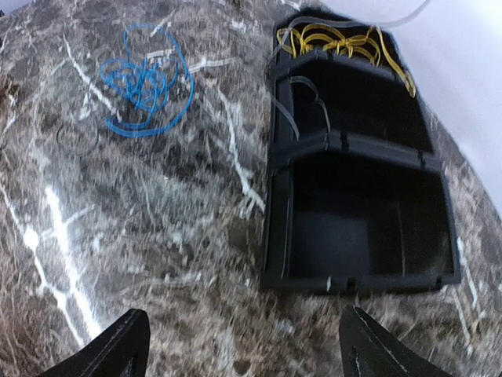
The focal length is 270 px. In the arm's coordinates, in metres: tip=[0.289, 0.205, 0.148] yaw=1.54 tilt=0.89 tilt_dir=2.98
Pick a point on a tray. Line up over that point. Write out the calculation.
Tray: pixel (361, 280)
Spot straight below the gripper: (220, 314)
Offset right in the picture: about 0.091 m
Offset up in the picture: about 0.021 m
Picture right, in the arm's axes = (cos(yaw), sin(yaw)) = (cos(1.54), sin(1.54)) = (0.031, 1.000)
Picture up, in the arm's axes = (-sin(yaw), cos(yaw)) = (-1.000, 0.031)
Move = offset right * picture right + offset up * picture up = 0.091 * (0.031, 1.000) + 0.021 * (-1.000, 0.031) = (-0.018, 0.092) m
New position = tip + move = (0.289, 0.205) + (-0.018, 0.092) = (0.271, 0.297) m
Length of the move = sqrt((-0.018)^2 + 0.092^2) = 0.094 m
Lined up before the move (within 0.02 m)? 0.094 >= 0.02, so no
